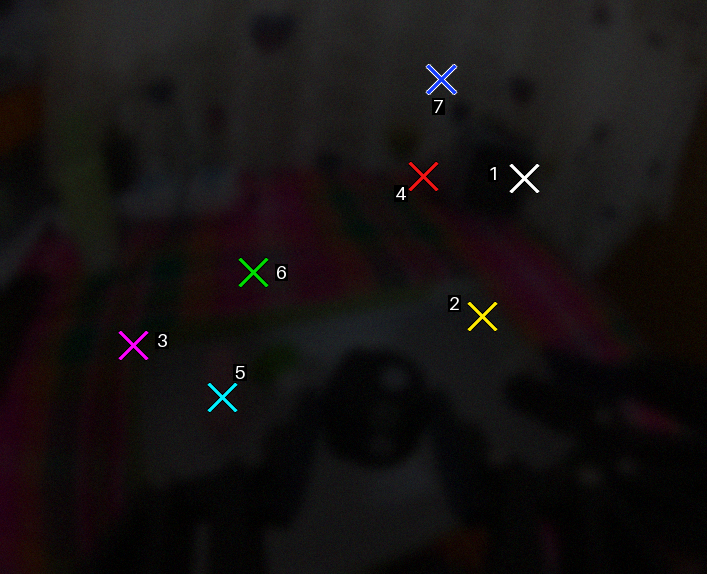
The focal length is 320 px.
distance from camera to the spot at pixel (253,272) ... 0.257 m
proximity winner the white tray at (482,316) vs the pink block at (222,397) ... the pink block
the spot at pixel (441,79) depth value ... 0.427 m
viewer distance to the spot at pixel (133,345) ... 0.147 m
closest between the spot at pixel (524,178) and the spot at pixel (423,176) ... the spot at pixel (524,178)
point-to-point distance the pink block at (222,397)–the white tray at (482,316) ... 0.188 m
